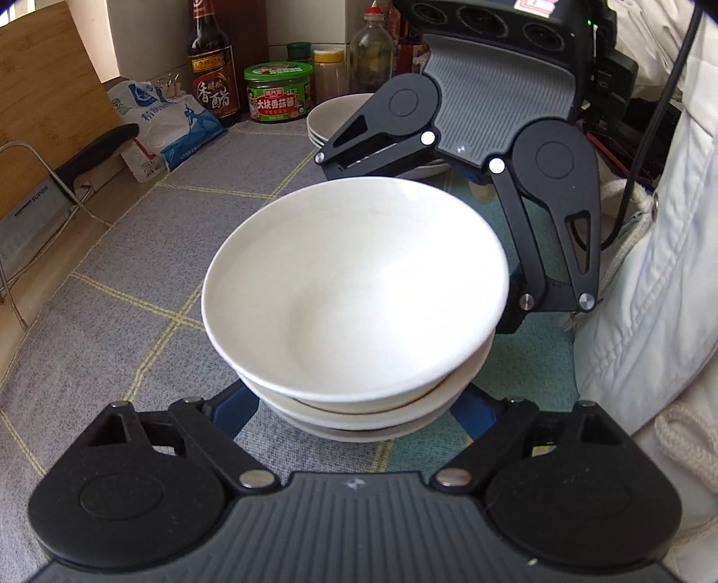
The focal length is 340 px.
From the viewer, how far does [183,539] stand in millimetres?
41

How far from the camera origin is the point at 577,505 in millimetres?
44

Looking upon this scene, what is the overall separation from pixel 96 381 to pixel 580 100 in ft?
1.07

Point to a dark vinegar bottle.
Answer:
[211,67]

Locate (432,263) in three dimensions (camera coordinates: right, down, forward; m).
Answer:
(0.035, -0.017, 0.148)

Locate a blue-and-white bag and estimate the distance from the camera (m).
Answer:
(166, 121), 0.337 m

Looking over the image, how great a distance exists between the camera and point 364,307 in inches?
6.21

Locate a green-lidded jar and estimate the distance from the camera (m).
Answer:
(278,92), 0.403 m

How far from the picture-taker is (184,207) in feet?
0.99

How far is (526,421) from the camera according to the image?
85 mm

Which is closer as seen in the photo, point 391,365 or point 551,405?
point 391,365

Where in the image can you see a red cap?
(374, 10)

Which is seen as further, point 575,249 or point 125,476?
point 575,249

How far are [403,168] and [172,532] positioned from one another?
0.18 meters

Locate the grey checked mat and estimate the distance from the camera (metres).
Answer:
[135, 278], 0.240 metres

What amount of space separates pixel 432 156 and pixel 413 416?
0.13 m

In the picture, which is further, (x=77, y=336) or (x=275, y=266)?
(x=77, y=336)

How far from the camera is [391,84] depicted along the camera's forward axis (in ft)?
0.53

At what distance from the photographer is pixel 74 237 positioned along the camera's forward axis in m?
0.28

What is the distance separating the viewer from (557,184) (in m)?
0.12

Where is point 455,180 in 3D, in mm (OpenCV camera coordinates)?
(107, -130, 335)

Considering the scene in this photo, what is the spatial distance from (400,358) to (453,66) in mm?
149
